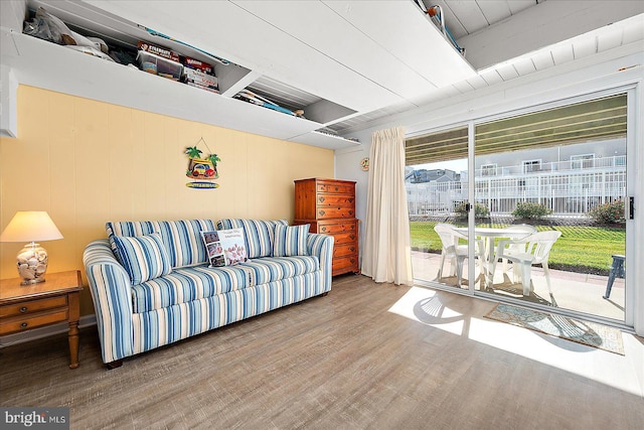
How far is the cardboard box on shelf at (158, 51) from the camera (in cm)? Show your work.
Edges: (137, 44), (180, 57)
True span ≈ 36.1 cm
Span in the image = √((180 − 137)² + (57 − 44)²) = 45 px
Focal length ≈ 260 px
Depth = focal length × true span / span in the image = 260 × 36.1 / 45 = 208.6 cm
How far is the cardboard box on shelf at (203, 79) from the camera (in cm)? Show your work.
Edges: (183, 74), (218, 84)
True span ≈ 31.8 cm
Span in the image = √((218 − 183)² + (84 − 74)²) = 36 px
Depth = focal length × true span / span in the image = 260 × 31.8 / 36 = 229.7 cm
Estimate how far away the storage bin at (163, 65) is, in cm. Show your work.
Edges: (137, 58), (183, 74)
True span ≈ 39.3 cm
Span in the image = √((183 − 137)² + (74 − 58)²) = 49 px
Depth = focal length × true span / span in the image = 260 × 39.3 / 49 = 208.5 cm
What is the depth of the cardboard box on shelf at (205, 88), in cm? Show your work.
Edges: (186, 84), (219, 91)
True span ≈ 30.2 cm
Span in the image = √((219 − 186)² + (91 − 84)²) = 34 px
Depth = focal length × true span / span in the image = 260 × 30.2 / 34 = 230.9 cm
